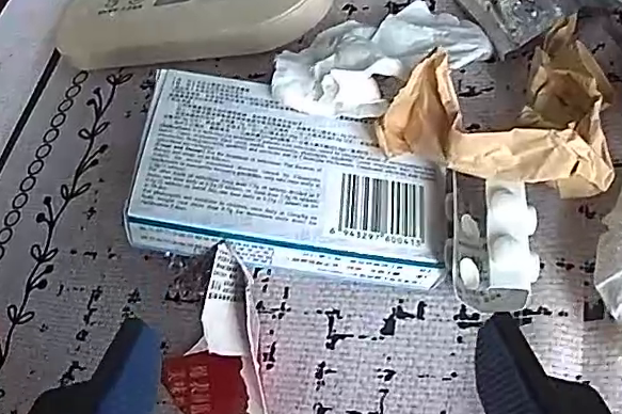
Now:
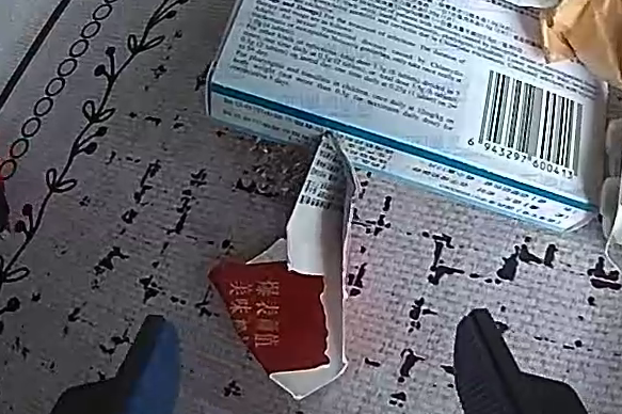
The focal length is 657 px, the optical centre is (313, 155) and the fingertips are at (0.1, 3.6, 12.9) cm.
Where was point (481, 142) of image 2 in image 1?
[341, 230]
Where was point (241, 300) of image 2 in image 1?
[178, 383]
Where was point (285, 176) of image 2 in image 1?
[200, 283]
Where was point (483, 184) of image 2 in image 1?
[350, 262]
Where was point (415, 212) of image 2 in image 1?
[309, 296]
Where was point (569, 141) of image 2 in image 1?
[414, 216]
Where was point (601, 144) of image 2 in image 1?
[441, 214]
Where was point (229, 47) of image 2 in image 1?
[138, 187]
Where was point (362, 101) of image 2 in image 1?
[243, 214]
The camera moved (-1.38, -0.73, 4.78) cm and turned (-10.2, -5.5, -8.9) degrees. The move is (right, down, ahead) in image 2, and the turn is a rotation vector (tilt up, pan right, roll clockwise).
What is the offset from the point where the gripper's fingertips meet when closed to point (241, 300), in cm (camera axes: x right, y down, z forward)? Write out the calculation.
Match in image 1: (178, 383)
Lens distortion: too large to triangulate
Estimated depth ≈ 17.5 cm
Right of the camera = (x - centre x) × depth / focal length = (241 - 313) × 17.5 / 657 = -1.9 cm
Down from the camera = (y - centre y) × depth / focal length = (300 - 155) × 17.5 / 657 = 3.9 cm
Offset = (right, down, depth) - fingertips = (-1.9, 3.9, 17.5) - (0.1, 3.6, 12.9) = (-2.0, 0.3, 4.6) cm
Would the fingertips close on that exact spot? no
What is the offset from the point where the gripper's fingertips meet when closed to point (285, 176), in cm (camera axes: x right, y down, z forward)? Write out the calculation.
Match in image 1: (200, 283)
Lens distortion: too large to triangulate
Estimated depth ≈ 21.3 cm
Right of the camera = (x - centre x) × depth / focal length = (285 - 313) × 21.3 / 657 = -0.9 cm
Down from the camera = (y - centre y) × depth / focal length = (176 - 155) × 21.3 / 657 = 0.7 cm
Offset = (right, down, depth) - fingertips = (-0.9, 0.7, 21.3) - (0.1, 3.6, 12.9) = (-1.0, -2.9, 8.4) cm
Would the fingertips close on that exact spot? no
